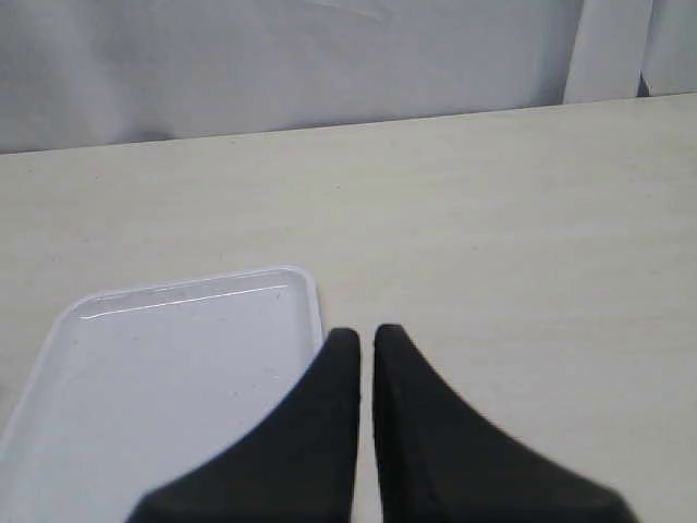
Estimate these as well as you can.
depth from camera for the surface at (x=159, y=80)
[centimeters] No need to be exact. 67cm.
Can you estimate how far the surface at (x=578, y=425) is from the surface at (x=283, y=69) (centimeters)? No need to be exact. 52cm.
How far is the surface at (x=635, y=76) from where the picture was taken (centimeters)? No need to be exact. 66cm.
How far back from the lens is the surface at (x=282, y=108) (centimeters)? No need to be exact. 70cm.
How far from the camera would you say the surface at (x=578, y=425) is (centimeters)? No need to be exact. 32cm.
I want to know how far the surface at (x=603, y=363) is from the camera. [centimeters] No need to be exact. 35cm.
